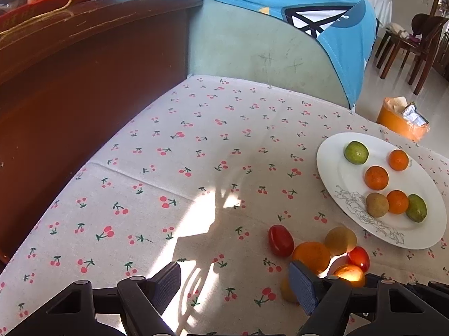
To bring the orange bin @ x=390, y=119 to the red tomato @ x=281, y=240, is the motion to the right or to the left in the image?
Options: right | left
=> left
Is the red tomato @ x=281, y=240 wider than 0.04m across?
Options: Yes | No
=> No
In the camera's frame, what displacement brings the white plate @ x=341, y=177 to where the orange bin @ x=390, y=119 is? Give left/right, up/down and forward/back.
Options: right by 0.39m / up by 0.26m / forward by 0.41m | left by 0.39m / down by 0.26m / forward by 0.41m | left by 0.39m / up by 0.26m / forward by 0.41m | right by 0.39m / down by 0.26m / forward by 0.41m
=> right by 0.39m / up by 0.26m / forward by 0.41m
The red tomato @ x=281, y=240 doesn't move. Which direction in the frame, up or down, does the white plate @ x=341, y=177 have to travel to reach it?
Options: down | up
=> down
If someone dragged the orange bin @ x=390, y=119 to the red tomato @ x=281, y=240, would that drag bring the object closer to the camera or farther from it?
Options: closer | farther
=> closer
